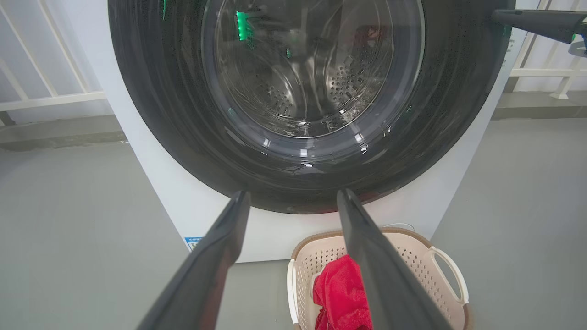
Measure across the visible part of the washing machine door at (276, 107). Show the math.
Physical span ~ 48.6 cm
Endpoints: (136, 107), (482, 107)
Apparent span = 482 - 136 = 346 px
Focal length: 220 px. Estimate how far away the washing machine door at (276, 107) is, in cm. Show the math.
Depth = focal length * physical span / apparent span = 220 * 48.6 / 346 = 30.9 cm
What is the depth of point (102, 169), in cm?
105.8
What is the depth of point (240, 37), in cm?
31.2
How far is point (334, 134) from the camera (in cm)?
40.7
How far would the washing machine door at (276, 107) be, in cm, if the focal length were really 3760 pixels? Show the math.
Depth = focal length * physical span / apparent span = 3760 * 48.6 / 346 = 528.1 cm
